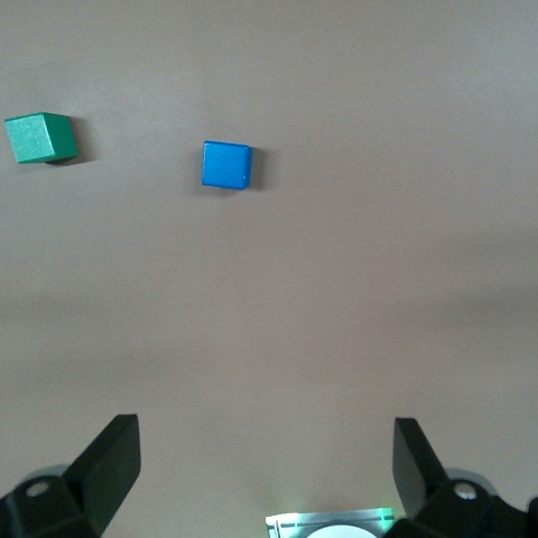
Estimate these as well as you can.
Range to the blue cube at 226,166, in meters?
About 0.488 m
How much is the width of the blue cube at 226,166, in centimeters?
About 5.5 cm
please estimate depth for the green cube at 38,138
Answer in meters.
About 0.485 m
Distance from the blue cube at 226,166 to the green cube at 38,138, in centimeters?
About 21.5 cm
